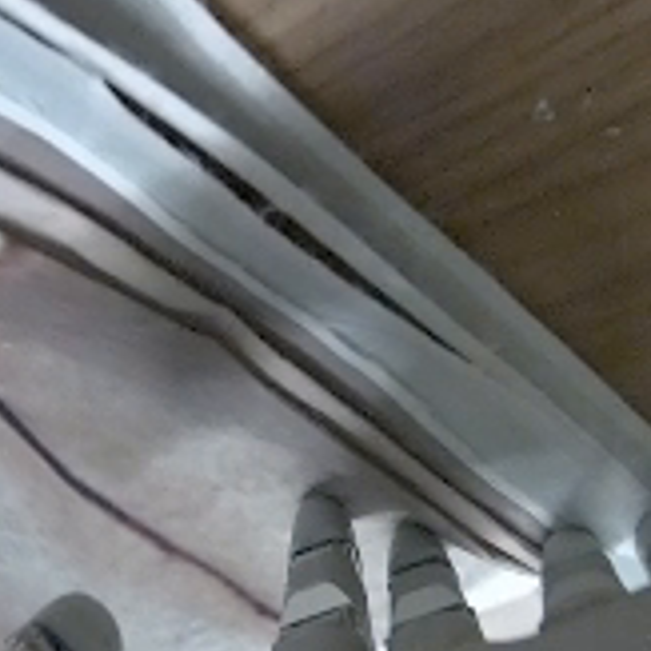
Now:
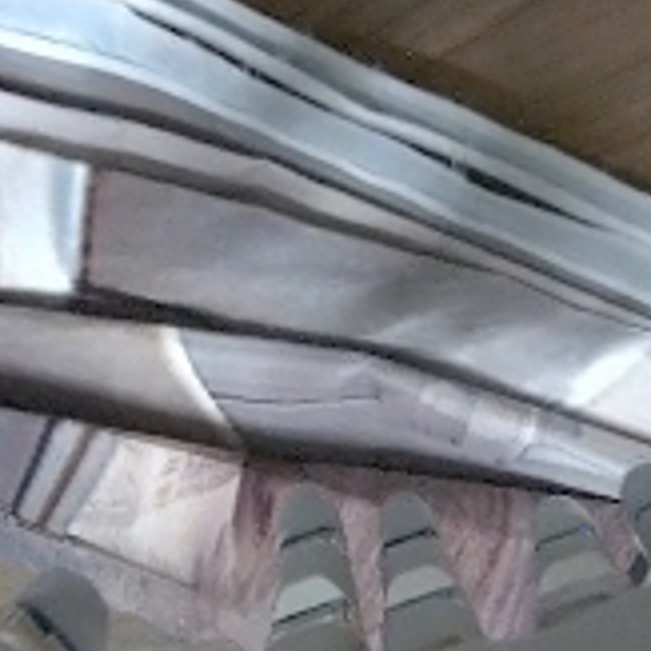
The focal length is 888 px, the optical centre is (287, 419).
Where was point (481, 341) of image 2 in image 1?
hidden
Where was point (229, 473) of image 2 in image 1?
out of view
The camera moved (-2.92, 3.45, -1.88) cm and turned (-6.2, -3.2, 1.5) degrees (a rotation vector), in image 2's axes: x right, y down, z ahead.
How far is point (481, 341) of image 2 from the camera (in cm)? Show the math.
In image 1: hidden, so can't triangulate
Estimated depth ~ 25.2 cm
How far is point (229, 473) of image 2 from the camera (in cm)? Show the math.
In image 1: out of view, so can't triangulate
Estimated depth ~ 29.6 cm
